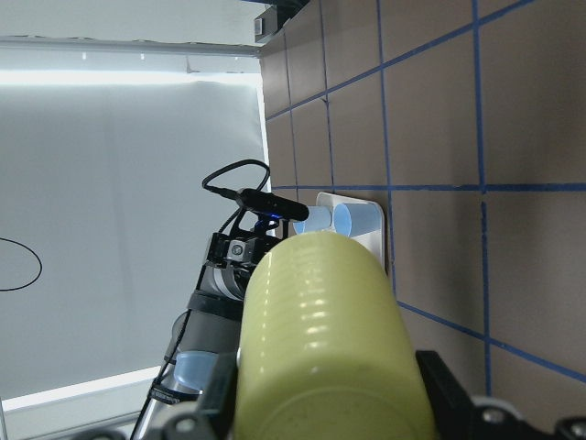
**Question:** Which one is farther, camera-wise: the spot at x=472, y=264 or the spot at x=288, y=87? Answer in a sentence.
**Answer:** Of the spot at x=472, y=264 and the spot at x=288, y=87, the one sitting further away is the spot at x=288, y=87.

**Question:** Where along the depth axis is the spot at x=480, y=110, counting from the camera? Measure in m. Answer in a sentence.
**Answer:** The range from the camera to the spot at x=480, y=110 is 0.6 m.

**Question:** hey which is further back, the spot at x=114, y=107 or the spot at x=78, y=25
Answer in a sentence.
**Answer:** Of the spot at x=114, y=107 and the spot at x=78, y=25, the one sitting further away is the spot at x=114, y=107.

